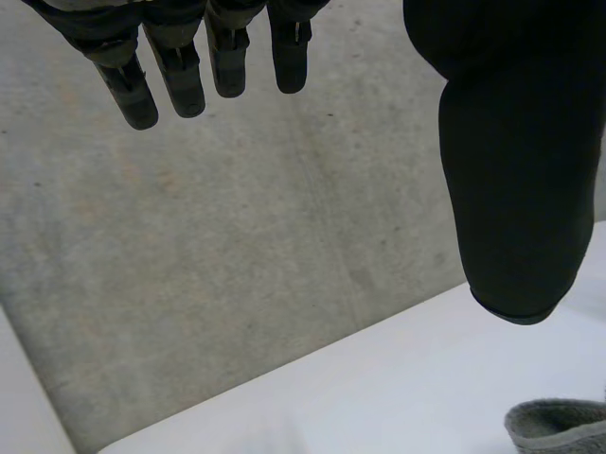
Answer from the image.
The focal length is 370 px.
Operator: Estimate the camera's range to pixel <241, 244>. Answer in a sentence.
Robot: Pixel <241, 244> sits about 69.0 cm away.
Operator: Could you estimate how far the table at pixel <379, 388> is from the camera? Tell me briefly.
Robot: Maybe 58.1 cm.
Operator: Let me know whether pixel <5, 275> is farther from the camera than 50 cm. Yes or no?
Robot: Yes
